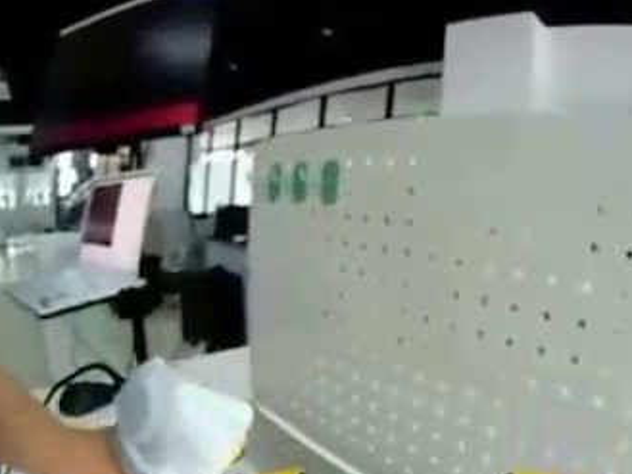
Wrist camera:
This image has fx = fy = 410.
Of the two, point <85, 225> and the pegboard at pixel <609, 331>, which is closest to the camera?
the pegboard at pixel <609, 331>
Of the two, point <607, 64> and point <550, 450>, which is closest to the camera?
point <550, 450>
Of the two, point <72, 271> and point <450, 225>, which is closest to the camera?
point <450, 225>
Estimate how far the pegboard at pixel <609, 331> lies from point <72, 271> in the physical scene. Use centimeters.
about 109.4 cm
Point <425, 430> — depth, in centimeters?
about 32.0 cm
